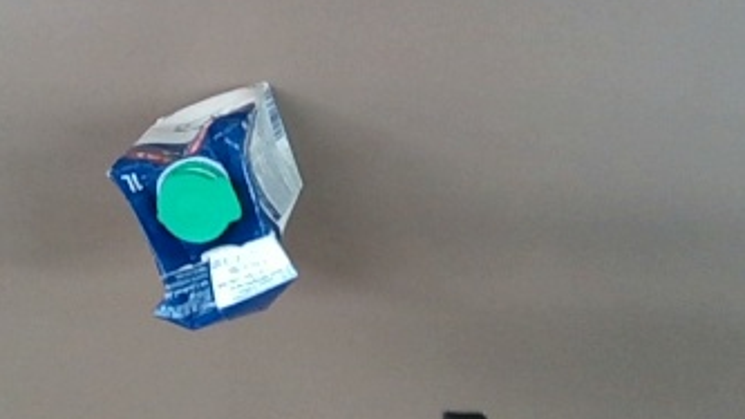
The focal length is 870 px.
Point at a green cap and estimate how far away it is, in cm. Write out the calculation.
Location: (197, 205)
Edge pixels: (179, 160), (211, 241)
Apparent size = √((211 - 179)² + (241 - 160)²) = 87 px
Actual size ≈ 3.5 cm
Distance = focal length · actual size / apparent size = 870 · 3.5 / 87 = 35.0 cm
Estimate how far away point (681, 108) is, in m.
0.53
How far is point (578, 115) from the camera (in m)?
0.53
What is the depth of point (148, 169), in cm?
35.4
